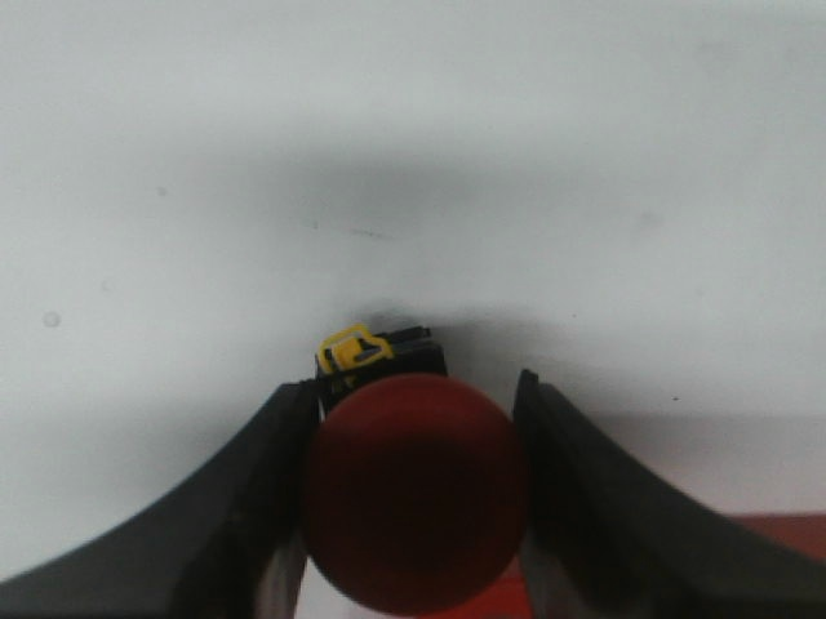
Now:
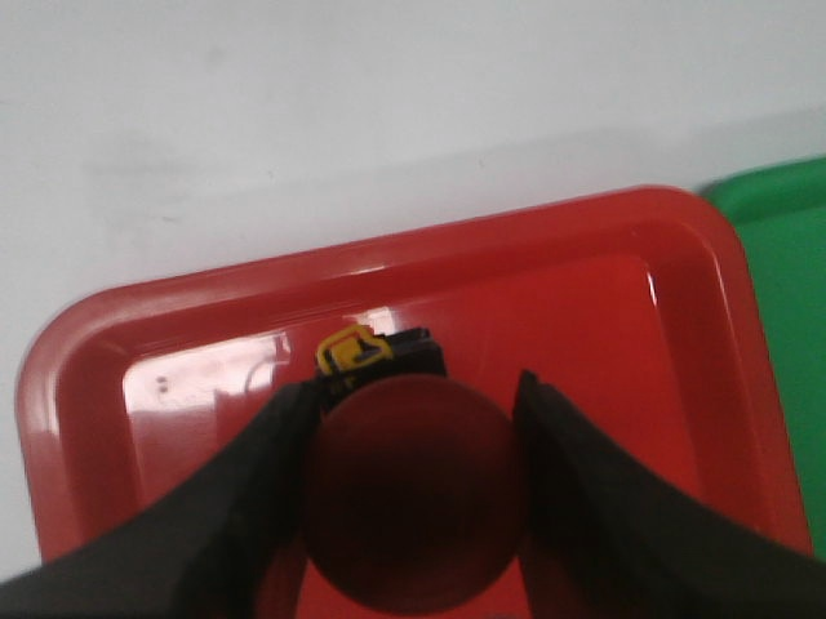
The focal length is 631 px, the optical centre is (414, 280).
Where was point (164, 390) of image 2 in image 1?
out of view
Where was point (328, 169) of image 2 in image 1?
[752, 396]
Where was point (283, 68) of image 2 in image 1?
[728, 251]
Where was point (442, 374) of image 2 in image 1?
on the gripper
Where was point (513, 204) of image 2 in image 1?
out of view
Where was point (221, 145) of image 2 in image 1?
[632, 336]
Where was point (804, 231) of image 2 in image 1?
out of view
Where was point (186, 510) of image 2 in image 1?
on the gripper
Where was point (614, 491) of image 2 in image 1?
on the gripper
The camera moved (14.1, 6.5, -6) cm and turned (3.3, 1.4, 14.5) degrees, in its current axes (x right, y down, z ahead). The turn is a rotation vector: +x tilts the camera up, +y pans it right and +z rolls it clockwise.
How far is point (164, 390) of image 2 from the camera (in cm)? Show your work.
In image 1: out of view, so can't triangulate
Estimated depth ≈ 24.1 cm
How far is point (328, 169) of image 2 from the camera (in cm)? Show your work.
In image 1: (752, 396)
Lens distortion: small
Without the rotation = (752, 396) rotated by (-3.3, -1.4, -14.5) degrees = (758, 345)
Parallax in x = 758 − 328 = 430 px
Pixels from centre = 758 − 414 = 344 px
Depth = (focal length × move right − pixels from centre × move ahead) ÷ parallax = (631 × 14.1 − 344 × (-6)) ÷ 430 = (8897.1 − (-2064)) ÷ 430 = 10961.1 ÷ 430 = 25.5 cm
